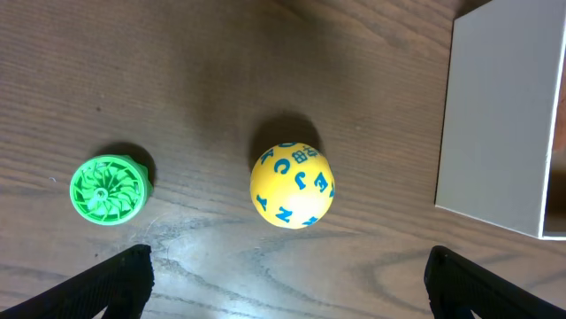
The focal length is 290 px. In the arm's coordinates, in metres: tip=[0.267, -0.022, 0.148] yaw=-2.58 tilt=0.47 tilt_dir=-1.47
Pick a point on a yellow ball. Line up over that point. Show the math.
Yellow ball: at (292, 185)
Spot straight below the gripper: (243, 191)
Gap right in the image ≈ 0.028 m
Gap up in the image ≈ 0.012 m
Image right, in the arm's axes = (cos(yaw), sin(yaw)) = (cos(-2.58), sin(-2.58)) = (-0.846, -0.533)
Image up, in the arm's axes = (-sin(yaw), cos(yaw)) = (0.533, -0.846)
Move = gap right × image right + gap up × image up = 0.028 × (-0.846, -0.533) + 0.012 × (0.533, -0.846) = (-0.017, -0.025) m
Goal = tip + move = (0.267, -0.022) + (-0.017, -0.025) = (0.250, -0.047) m
Length of the move = √((-0.017)² + (-0.025)²) = 0.030 m
Lined up already (within 0.02 m)? 0.030 ≥ 0.02, so no
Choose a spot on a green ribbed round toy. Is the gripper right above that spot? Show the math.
Green ribbed round toy: at (110, 187)
Spot straight below the gripper: (243, 191)
Gap right in the image ≈ -0.097 m
Gap up in the image ≈ 0.008 m
Image right, in the arm's axes = (cos(yaw), sin(yaw)) = (cos(-2.58), sin(-2.58)) = (-0.846, -0.533)
Image up, in the arm's axes = (-sin(yaw), cos(yaw)) = (0.533, -0.846)
Move = gap right × image right + gap up × image up = -0.097 × (-0.846, -0.533) + 0.008 × (0.533, -0.846) = (0.086, 0.045) m
Goal = tip + move = (0.267, -0.022) + (0.086, 0.045) = (0.353, 0.023) m
Length of the move = √(0.086² + 0.045²) = 0.097 m
Lined up (within 0.02 m)? 0.097 ≥ 0.02, so no
